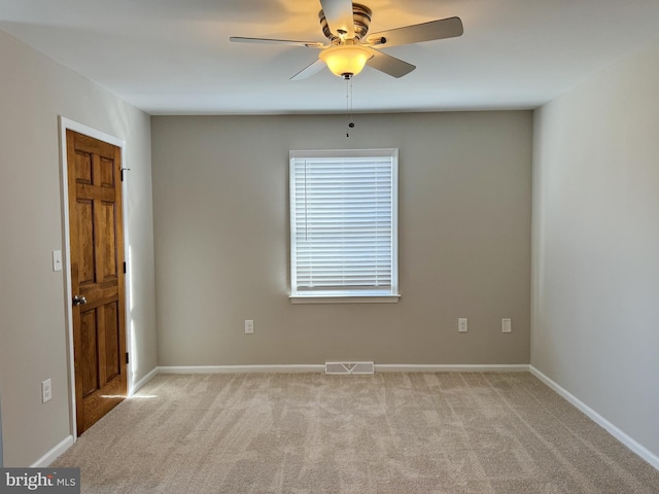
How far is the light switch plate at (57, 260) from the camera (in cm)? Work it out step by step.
Endpoints: (57, 249), (57, 271)
Actual size ≈ 13.4 cm
Apparent size = 271 − 249 = 22 px
Focal length ≈ 440 px
Distance from the camera = focal length × actual size ÷ apparent size = 440 × 13.4 ÷ 22 = 268.0 cm
